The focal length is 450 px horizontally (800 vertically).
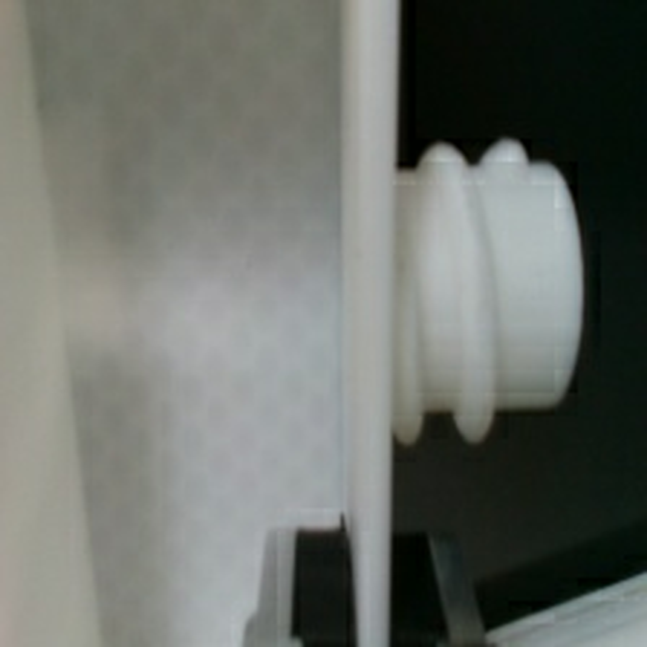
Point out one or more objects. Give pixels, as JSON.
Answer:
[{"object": "ribbed white knob", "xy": [492, 290]}, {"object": "cabinet", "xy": [365, 261]}]

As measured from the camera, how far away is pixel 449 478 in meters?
0.15
